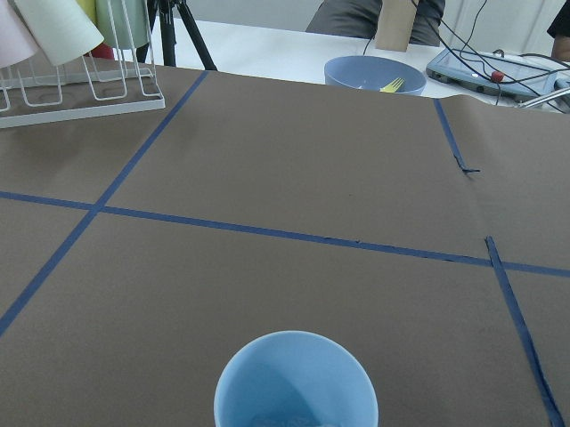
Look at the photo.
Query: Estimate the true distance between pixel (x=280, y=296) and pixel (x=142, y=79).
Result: I'd say 0.475m.
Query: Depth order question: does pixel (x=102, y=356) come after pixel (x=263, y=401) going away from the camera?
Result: yep
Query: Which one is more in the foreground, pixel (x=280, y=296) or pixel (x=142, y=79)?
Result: I'd say pixel (x=280, y=296).
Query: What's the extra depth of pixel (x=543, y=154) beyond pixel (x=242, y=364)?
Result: 0.362m farther.
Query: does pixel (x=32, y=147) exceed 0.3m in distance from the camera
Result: yep
